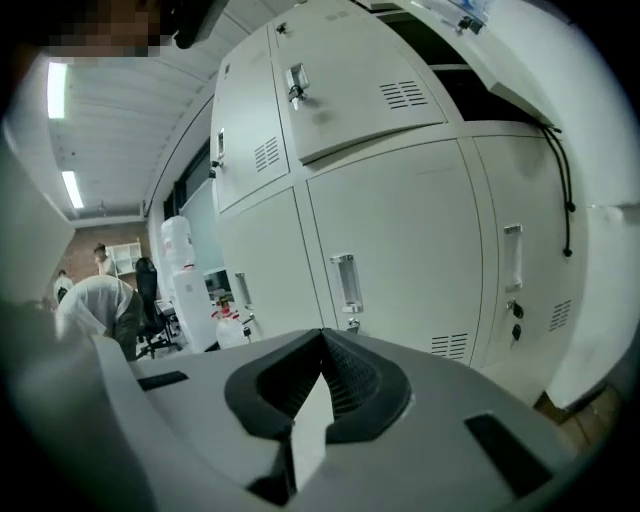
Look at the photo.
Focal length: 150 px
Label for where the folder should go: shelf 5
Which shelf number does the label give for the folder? The label says the folder goes on shelf 5.
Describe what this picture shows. A wide-angle view from a gripper shows pale grey lockers with handles and locks, with people, a black office chair and a water dispenser in the room behind.
Which one is closer to the lens, the point at (298, 317) or the locker bank at (391, 250), in this image? the locker bank at (391, 250)
Work out how far the point at (233, 275) is from the camera's viewpoint. Give it in cm. approximately 39.5 centimetres
Is the separation between the point at (449, 161) and the camera under 11 centimetres? True or false? false
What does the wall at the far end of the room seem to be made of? Reddish-brown brick
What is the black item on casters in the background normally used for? Sitting at a desk
Work out how far the point at (298, 317) is from the locker bank at (391, 250). Give it in cm. approximately 23.5 centimetres
